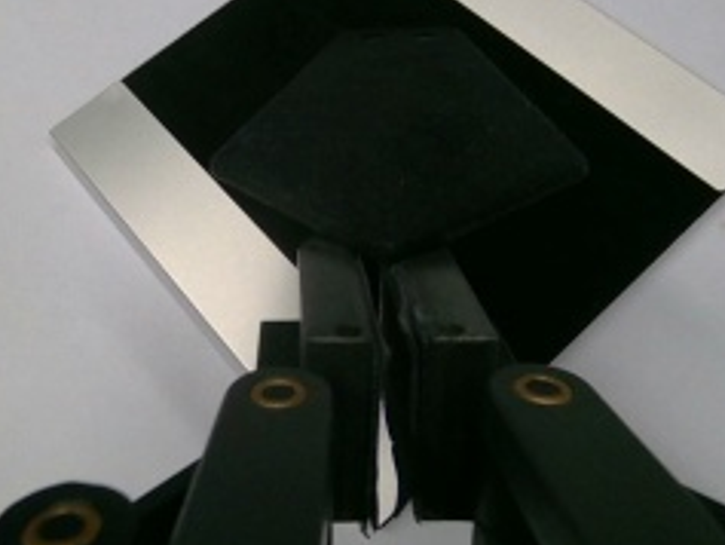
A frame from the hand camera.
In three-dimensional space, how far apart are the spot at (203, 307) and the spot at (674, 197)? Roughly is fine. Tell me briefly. The distance is about 5 inches.
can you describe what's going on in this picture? a black gripper with its jaws close together reaches over a flat black object with silver bands along two sides. a dark, angular shape with rounded corners shows on the black part, and everything sits on a plain pale surface.
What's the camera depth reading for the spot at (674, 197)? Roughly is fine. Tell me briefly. 8 inches.
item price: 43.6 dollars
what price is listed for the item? the listed price is 43.6 dollars.
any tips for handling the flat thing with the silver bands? grip it gently by an edge, avoid scratching it
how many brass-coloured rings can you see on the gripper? there are three brass-coloured rings in view.
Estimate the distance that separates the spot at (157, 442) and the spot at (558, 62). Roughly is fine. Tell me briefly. Looks like 7 inches.
